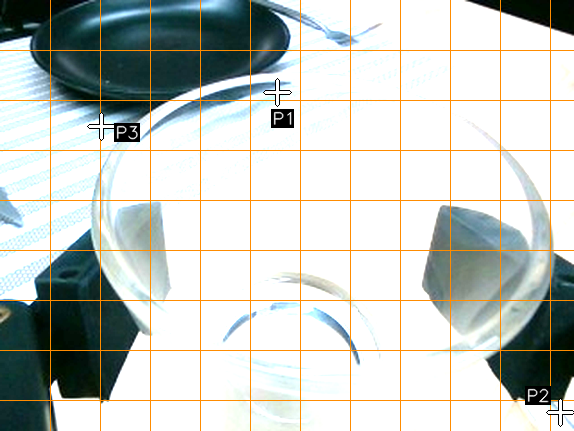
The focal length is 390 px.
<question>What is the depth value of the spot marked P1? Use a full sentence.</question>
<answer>From where the picture was taken, the spot marked P1 is about 115 millimetres away.</answer>
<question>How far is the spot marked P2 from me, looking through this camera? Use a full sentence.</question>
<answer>The spot marked P2 lies at roughly 151 millimetres from the camera.</answer>
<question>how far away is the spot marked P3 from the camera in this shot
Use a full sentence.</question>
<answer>The range from the camera to the spot marked P3 is 268 millimetres.</answer>
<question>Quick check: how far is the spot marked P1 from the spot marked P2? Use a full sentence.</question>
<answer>The 3D distance between the spot marked P1 and the spot marked P2 comes to 155 millimetres.</answer>
